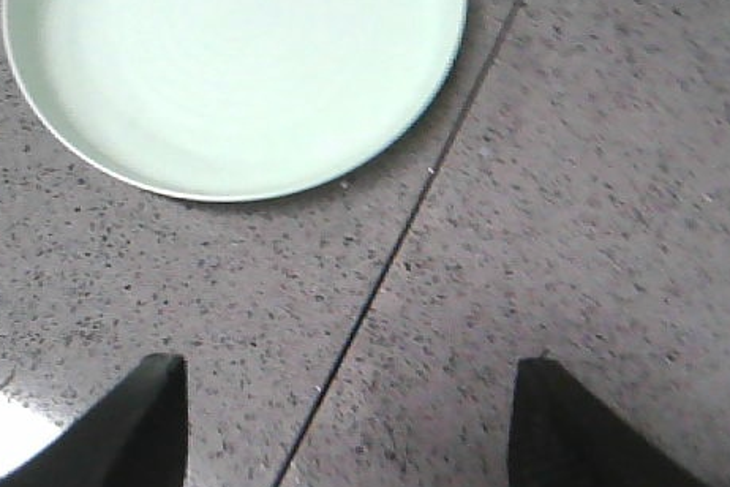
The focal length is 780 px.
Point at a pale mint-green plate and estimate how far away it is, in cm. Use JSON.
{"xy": [231, 30], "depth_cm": 33.2}
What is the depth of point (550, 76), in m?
0.32
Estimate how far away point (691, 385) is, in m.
0.27
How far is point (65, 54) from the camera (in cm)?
32.0
